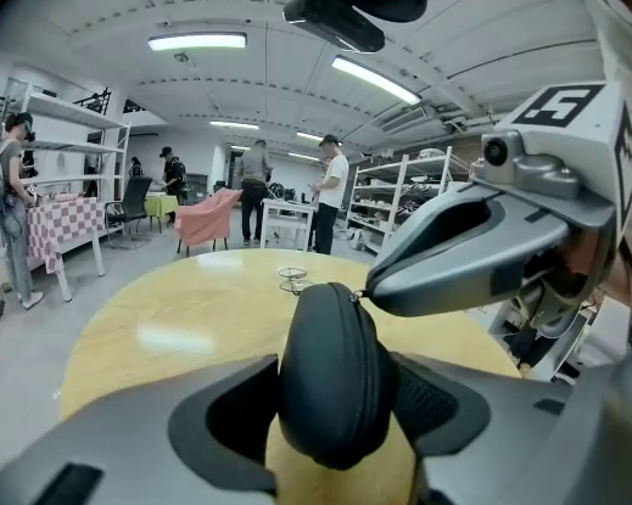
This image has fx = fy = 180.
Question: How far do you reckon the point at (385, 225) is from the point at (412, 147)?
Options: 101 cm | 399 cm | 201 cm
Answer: 201 cm

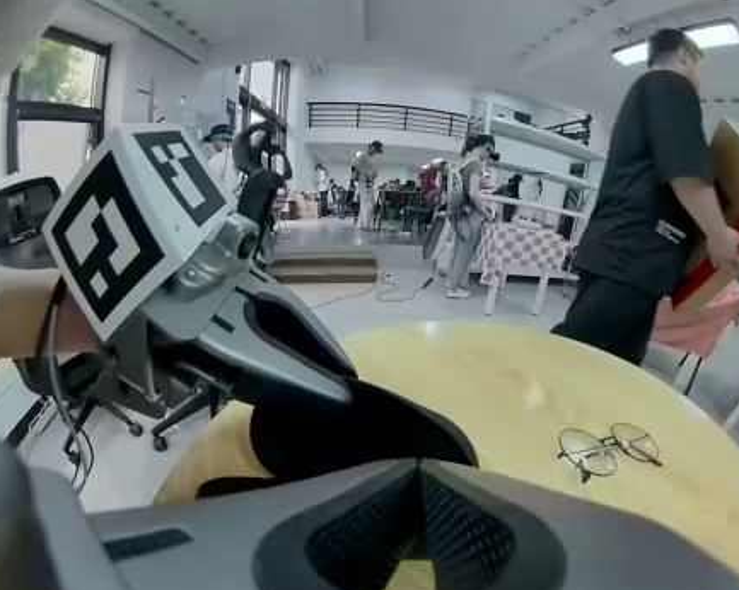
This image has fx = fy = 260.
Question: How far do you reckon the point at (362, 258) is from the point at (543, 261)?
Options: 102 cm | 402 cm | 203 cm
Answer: 203 cm

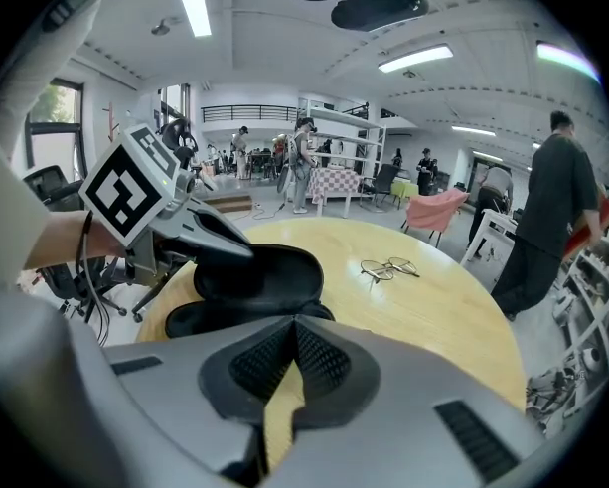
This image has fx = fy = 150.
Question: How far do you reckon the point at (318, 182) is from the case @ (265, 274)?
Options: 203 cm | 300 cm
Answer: 203 cm

